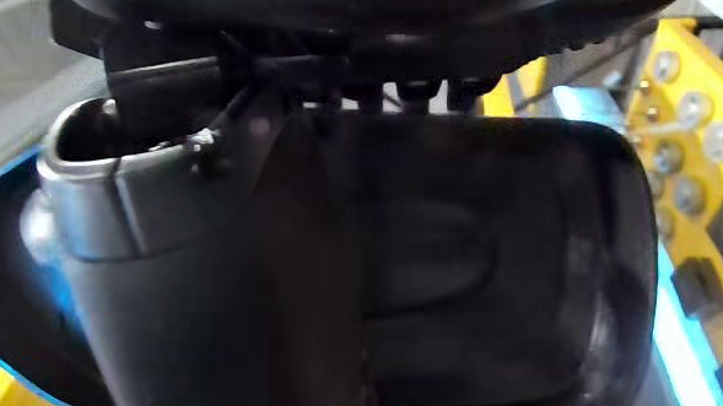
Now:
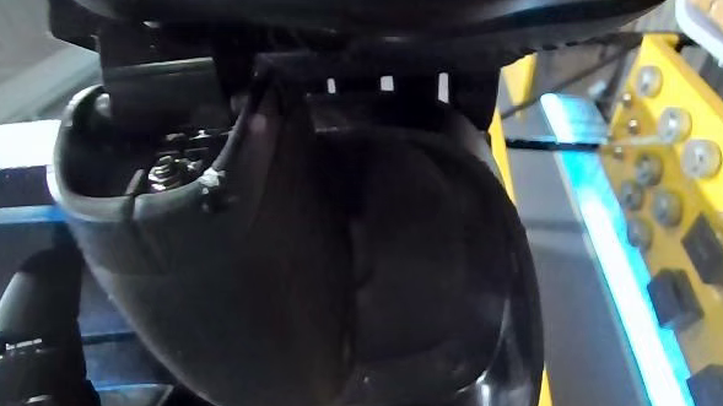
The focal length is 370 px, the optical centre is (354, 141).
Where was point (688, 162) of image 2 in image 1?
[710, 147]
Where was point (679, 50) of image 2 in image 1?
[697, 34]
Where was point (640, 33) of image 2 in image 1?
[655, 19]
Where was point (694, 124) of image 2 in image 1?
[716, 107]
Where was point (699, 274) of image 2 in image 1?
out of view
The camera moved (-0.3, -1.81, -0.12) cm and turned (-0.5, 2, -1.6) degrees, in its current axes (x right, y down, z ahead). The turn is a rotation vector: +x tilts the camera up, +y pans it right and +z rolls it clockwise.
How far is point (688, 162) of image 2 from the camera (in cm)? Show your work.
Same point in image 1: (710, 147)
Lens distortion: small
With the camera's turn undone = (710, 147) rotated by (0.5, -2, 1.6) degrees = (686, 153)
Parallax in y = 153 - 162 = -9 px, too small to triangulate
Depth ≈ 74.6 cm
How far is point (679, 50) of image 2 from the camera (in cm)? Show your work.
Same point in image 1: (697, 34)
Lens distortion: small
With the camera's turn undone = (697, 34) rotated by (0.5, -2, 1.6) degrees = (677, 43)
Parallax in y = 43 - 50 = -7 px, too small to triangulate
Depth ≈ 80.2 cm
